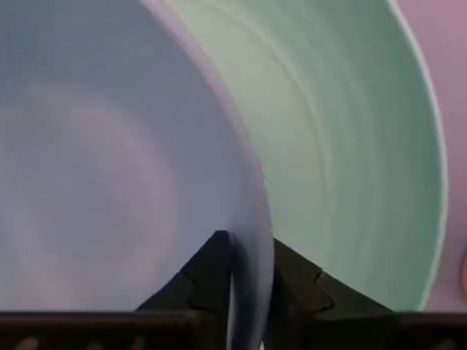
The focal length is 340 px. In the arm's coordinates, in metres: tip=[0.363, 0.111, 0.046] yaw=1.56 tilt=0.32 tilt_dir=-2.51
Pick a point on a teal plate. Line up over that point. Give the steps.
Teal plate: at (315, 55)
Spot straight below the gripper: (247, 216)
Gap right in the image: about 0.027 m
Gap up in the image: about 0.069 m
Image right, in the arm's axes = (cos(yaw), sin(yaw)) = (cos(1.56), sin(1.56)) = (0.011, 1.000)
Image up, in the arm's axes = (-sin(yaw), cos(yaw)) = (-1.000, 0.011)
Move = gap right * image right + gap up * image up = 0.027 * (0.011, 1.000) + 0.069 * (-1.000, 0.011) = (-0.069, 0.028) m
New position = tip + move = (0.363, 0.111) + (-0.069, 0.028) = (0.294, 0.139) m
Distance to move = sqrt((-0.069)^2 + 0.028^2) = 0.074 m
Lined up to begin with (within 0.02 m)? 0.074 >= 0.02, so no
